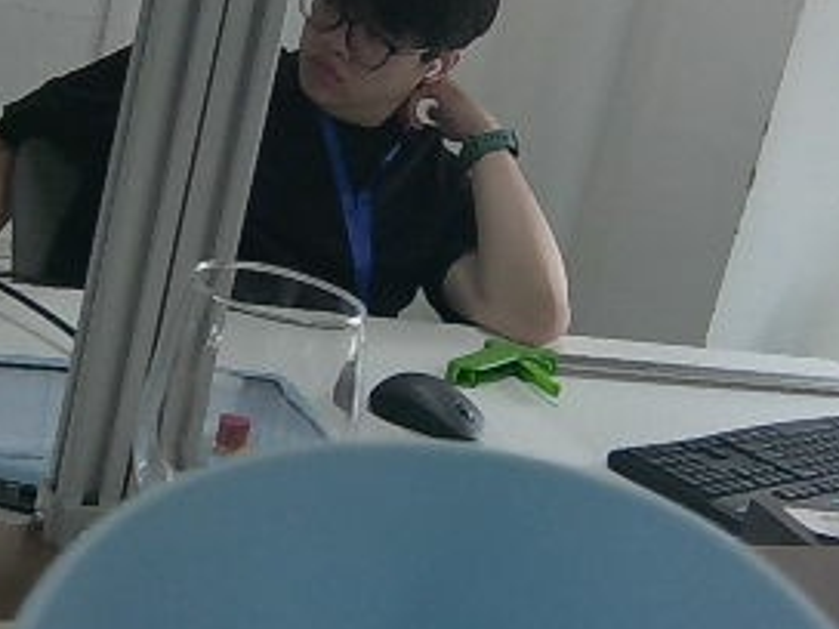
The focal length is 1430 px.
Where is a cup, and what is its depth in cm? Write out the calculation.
Position in the image: (257, 374)
Endpoints: (152, 370), (359, 377)
Span in the image = √((359 - 152)² + (377 - 370)²) = 207 px
True span ≈ 7.0 cm
Distance from the camera = focal length × true span / span in the image = 1430 × 7.0 / 207 = 48.4 cm
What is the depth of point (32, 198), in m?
1.666
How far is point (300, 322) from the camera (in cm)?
47.7
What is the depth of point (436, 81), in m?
1.640
